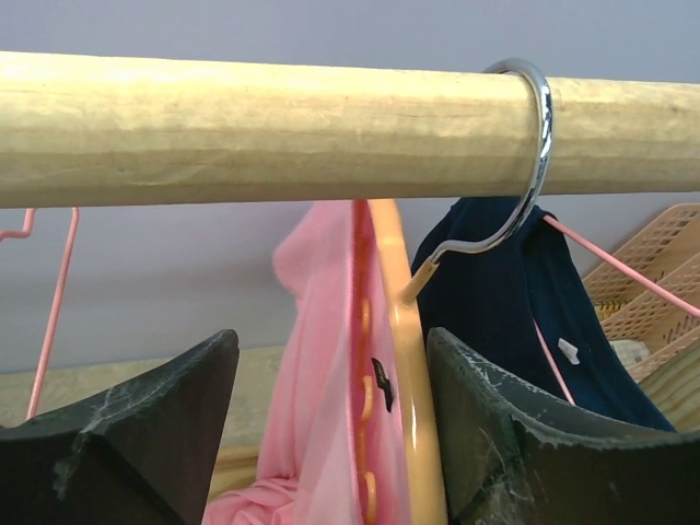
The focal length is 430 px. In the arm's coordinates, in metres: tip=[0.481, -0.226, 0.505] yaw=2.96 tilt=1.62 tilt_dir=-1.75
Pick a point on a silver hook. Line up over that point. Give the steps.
Silver hook: pixel (518, 66)
Where the gripper would land: (332, 337)
Error right in the picture ~ 0.032 m
Error up in the picture ~ 0.009 m
Picture right, in the arm's axes = (cos(yaw), sin(yaw)) = (cos(2.96), sin(2.96)) = (-0.984, 0.181)
Picture up, in the arm's axes = (-sin(yaw), cos(yaw)) = (-0.181, -0.984)
Move = error right * picture right + error up * picture up = 0.032 * (-0.984, 0.181) + 0.009 * (-0.181, -0.984) = (-0.033, -0.003) m
New position = tip + move = (0.481, -0.226) + (-0.033, -0.003) = (0.448, -0.229) m
Distance to move = sqrt((-0.033)**2 + (-0.003)**2) = 0.033 m
Lined up before moving (within 0.02 m)? 0.033 >= 0.02, so no
